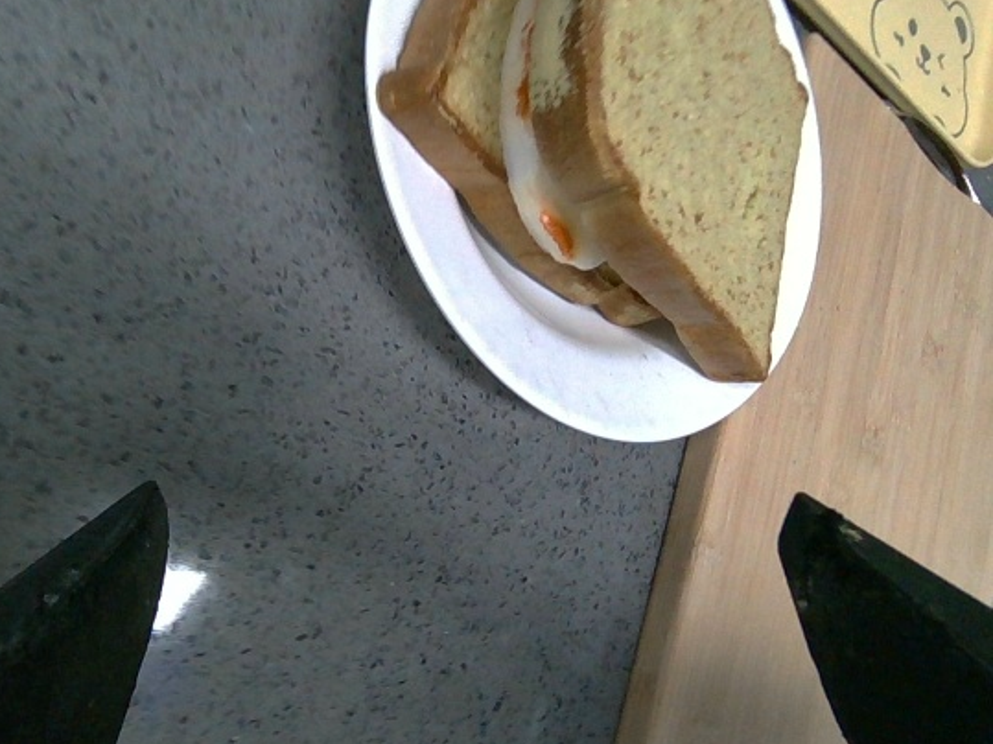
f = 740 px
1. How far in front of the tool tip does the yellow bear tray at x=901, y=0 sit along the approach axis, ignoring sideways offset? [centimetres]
~36.2 centimetres
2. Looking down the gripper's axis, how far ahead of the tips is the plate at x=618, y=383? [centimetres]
~12.5 centimetres
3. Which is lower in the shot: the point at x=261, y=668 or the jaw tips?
The point at x=261, y=668
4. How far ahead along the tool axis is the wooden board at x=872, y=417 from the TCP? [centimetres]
~19.6 centimetres
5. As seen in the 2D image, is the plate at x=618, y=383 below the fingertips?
No
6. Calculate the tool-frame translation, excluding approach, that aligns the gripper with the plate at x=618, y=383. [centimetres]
Right 5.9 centimetres and down 5.2 centimetres
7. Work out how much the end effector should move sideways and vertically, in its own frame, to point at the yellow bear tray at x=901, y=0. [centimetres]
Right 25.9 centimetres and up 4.8 centimetres
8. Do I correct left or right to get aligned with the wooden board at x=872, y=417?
Right
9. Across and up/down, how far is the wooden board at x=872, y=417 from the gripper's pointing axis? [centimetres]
Right 20.1 centimetres and down 11.1 centimetres
